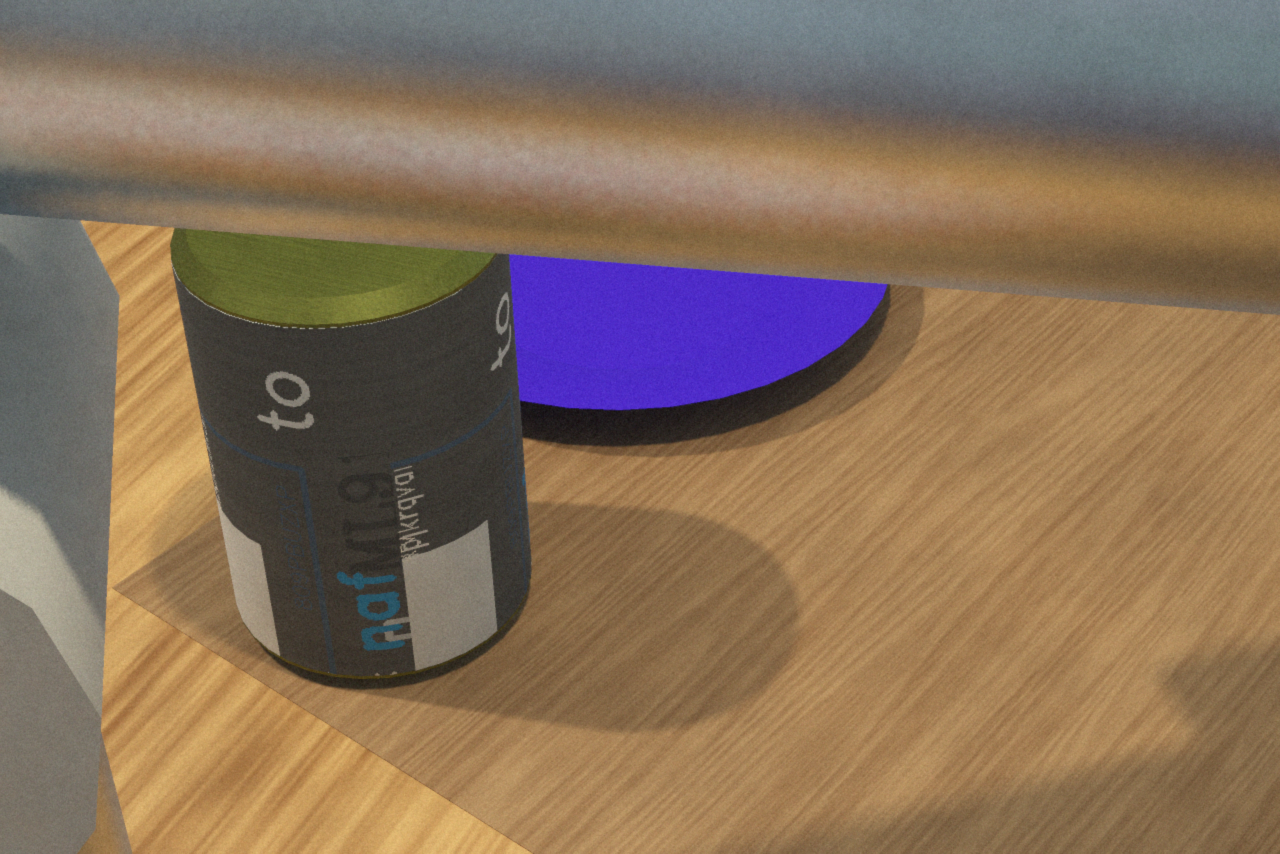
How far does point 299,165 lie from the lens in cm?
24.1

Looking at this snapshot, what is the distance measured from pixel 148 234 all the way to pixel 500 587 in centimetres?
22.8

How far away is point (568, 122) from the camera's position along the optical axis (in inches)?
9.68

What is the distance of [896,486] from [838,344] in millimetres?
48

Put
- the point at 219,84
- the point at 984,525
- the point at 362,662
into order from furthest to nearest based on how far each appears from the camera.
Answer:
the point at 984,525
the point at 362,662
the point at 219,84

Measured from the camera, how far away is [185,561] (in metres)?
0.531

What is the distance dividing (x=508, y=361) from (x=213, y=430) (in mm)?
68

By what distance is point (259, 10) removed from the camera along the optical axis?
0.749 feet

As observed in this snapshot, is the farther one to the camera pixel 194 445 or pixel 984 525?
pixel 194 445

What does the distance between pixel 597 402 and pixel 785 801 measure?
13.7cm

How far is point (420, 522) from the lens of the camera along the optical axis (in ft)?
1.524

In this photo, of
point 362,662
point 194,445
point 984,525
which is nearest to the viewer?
point 362,662

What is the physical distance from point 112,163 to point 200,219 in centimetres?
1.8

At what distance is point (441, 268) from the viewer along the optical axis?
0.437 m

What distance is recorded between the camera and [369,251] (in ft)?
1.450

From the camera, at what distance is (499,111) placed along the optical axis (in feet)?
0.794

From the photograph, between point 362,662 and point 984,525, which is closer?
point 362,662

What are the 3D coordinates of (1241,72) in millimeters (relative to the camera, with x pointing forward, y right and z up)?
(275, 80, 47)

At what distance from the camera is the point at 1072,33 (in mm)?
265

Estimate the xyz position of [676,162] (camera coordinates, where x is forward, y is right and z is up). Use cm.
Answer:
(25.5, 0.4, 3.3)

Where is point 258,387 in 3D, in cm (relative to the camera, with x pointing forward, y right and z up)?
(44.1, -8.2, 0.8)

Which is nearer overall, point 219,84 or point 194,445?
point 219,84

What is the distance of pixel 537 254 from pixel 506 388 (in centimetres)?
20.2
